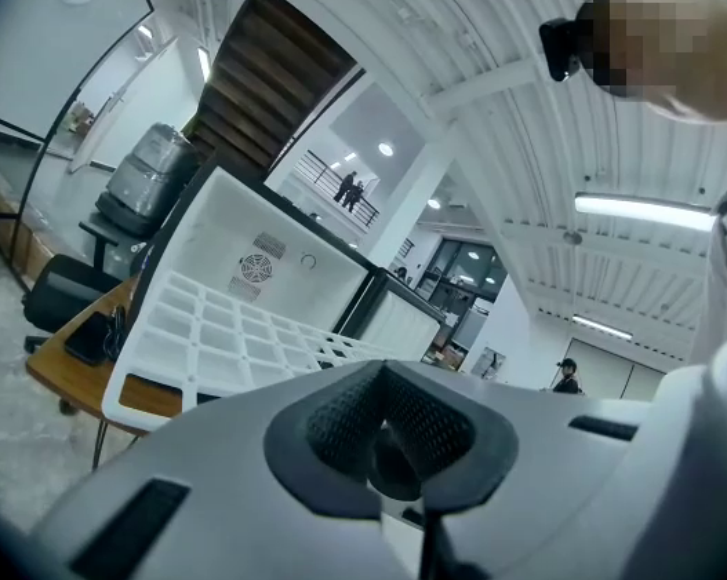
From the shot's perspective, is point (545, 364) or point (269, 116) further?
point (545, 364)

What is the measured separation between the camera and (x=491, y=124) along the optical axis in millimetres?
1268

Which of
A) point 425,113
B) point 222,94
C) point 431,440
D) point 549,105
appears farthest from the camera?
point 222,94

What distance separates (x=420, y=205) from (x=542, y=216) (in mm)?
1683

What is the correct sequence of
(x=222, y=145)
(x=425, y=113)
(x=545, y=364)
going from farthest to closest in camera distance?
(x=545, y=364)
(x=222, y=145)
(x=425, y=113)

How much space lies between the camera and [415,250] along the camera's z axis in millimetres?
4940

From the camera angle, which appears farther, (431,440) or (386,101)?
(386,101)

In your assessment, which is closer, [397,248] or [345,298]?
[345,298]

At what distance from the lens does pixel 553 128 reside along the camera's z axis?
91.7cm

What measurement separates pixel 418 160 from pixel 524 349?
5449 mm

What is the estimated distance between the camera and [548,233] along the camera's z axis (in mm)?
1917

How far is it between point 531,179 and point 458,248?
3.816 meters

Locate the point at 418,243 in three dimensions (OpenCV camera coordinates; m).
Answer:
(1.355, -1.147, 4.908)

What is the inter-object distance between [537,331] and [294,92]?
6.738 meters

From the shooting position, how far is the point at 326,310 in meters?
0.523

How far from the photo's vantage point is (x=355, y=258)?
464 millimetres

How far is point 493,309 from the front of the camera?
5.230m

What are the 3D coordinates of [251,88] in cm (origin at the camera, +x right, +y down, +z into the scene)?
(-123.1, -203.8, 145.5)

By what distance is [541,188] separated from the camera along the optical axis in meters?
1.517

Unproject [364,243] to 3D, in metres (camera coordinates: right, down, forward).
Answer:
(0.008, -0.364, 1.589)

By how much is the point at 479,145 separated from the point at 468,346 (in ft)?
17.106

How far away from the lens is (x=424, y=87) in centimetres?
120.4

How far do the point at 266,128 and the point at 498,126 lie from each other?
2.470 m
